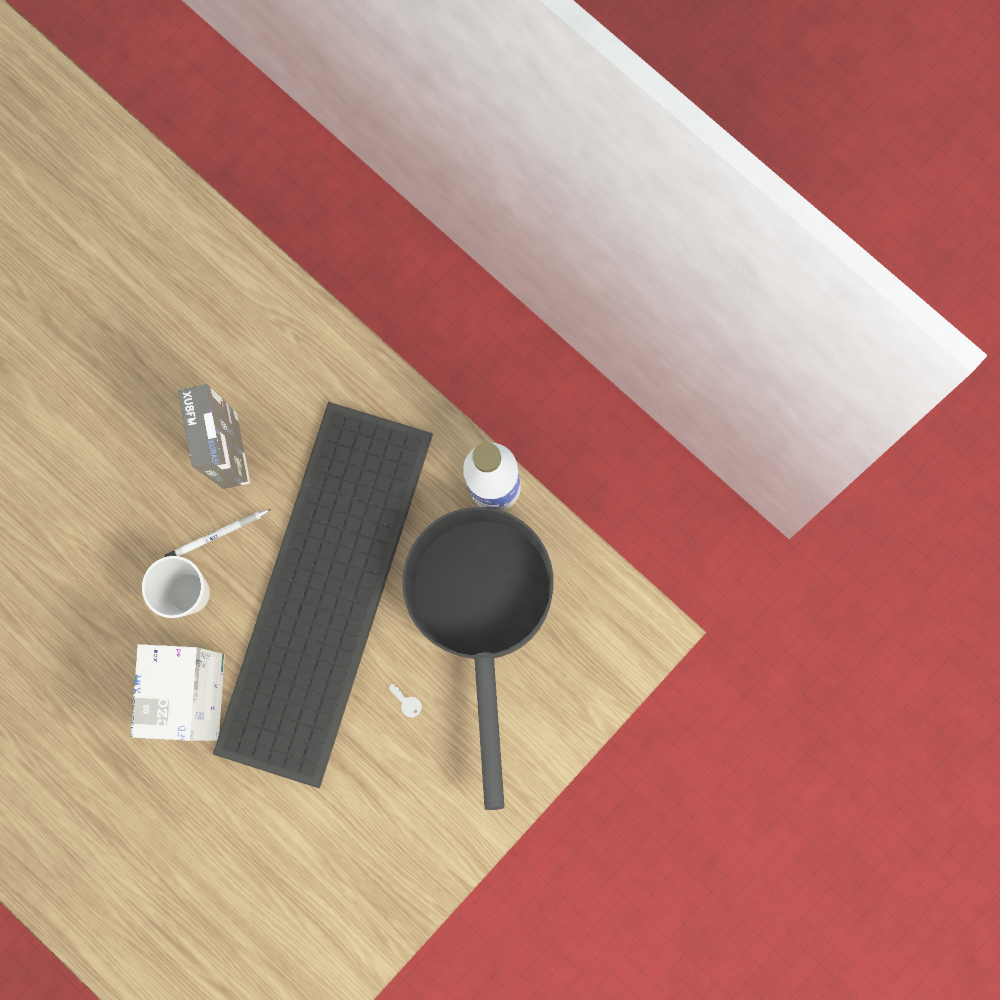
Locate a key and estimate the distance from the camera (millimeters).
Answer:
(407, 702), 2094 millimeters

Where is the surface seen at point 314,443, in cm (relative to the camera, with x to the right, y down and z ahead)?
(-21.9, -6.7, 212.9)

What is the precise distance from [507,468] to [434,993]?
3.669 ft

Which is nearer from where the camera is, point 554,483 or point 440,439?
point 440,439

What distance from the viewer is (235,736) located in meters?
2.085

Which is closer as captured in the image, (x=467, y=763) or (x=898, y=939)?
(x=467, y=763)

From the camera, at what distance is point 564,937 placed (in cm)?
275.3

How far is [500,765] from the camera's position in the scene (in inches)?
77.68

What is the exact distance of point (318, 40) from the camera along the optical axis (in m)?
2.434

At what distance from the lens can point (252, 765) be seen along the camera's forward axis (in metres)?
2.080

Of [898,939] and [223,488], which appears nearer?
[223,488]

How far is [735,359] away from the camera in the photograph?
213.4cm

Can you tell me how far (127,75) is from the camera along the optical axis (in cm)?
296.3

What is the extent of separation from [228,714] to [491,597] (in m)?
0.334

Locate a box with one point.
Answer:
[177, 693]

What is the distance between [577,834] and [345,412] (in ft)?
3.086

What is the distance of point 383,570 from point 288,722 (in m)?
0.207

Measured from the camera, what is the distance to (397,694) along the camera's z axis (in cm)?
209.6

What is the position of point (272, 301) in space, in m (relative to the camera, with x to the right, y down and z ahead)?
(-0.274, -0.239, 2.167)
